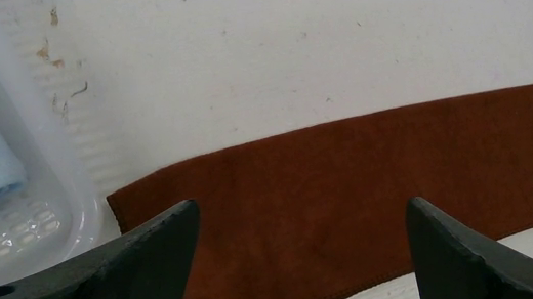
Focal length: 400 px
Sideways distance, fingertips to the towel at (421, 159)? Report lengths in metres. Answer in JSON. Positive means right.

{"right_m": 0.099}

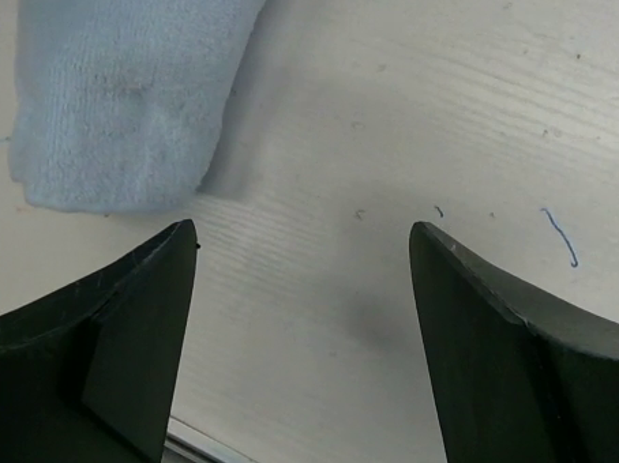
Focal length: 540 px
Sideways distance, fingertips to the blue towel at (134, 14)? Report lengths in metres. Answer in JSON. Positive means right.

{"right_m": -0.056}

